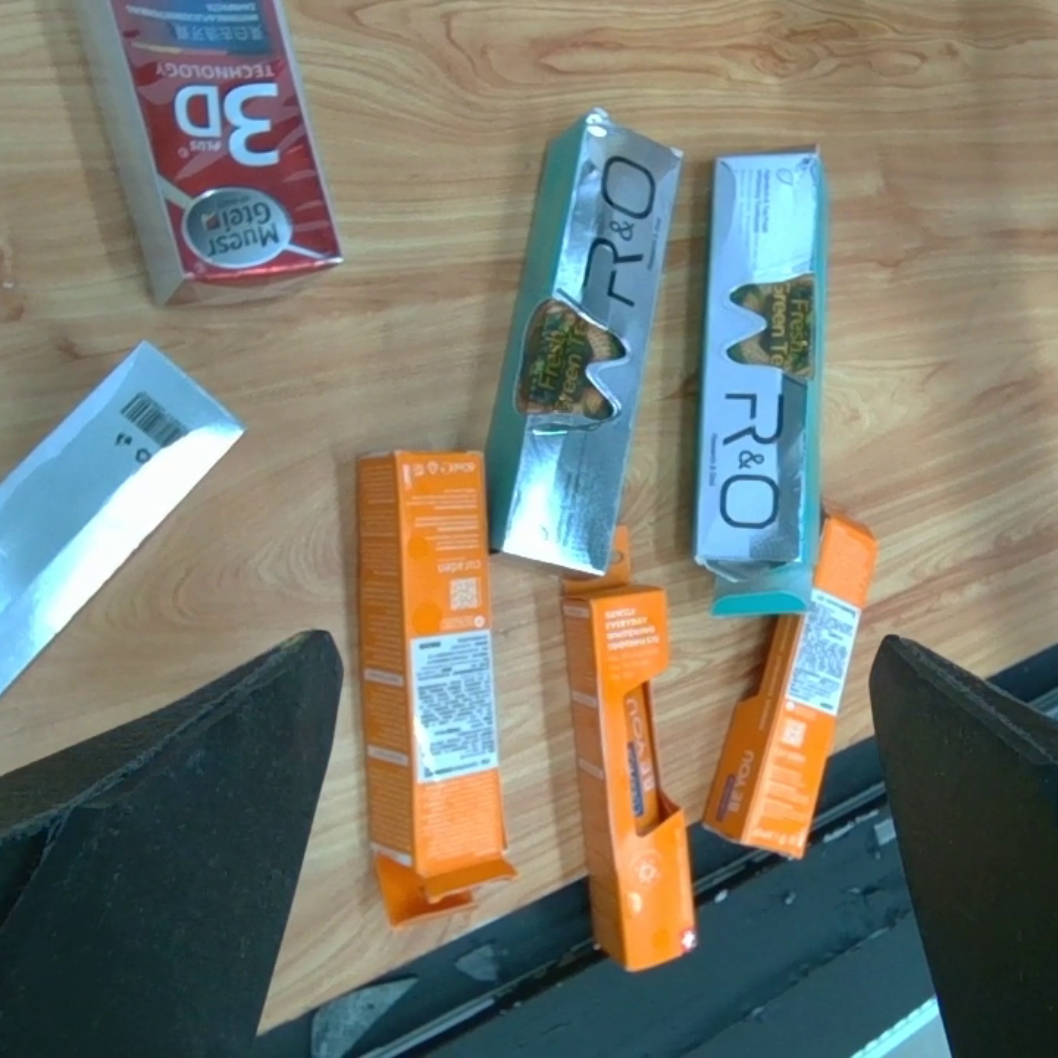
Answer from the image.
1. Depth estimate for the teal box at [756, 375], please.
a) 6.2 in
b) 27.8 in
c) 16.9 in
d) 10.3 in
c
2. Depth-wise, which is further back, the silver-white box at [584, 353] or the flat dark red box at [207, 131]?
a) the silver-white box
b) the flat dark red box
a
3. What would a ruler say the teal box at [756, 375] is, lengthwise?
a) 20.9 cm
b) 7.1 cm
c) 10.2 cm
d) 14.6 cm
a
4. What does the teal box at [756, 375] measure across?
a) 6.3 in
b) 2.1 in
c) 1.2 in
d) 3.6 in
b
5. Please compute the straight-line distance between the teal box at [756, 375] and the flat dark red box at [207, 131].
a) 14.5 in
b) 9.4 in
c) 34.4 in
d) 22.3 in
b
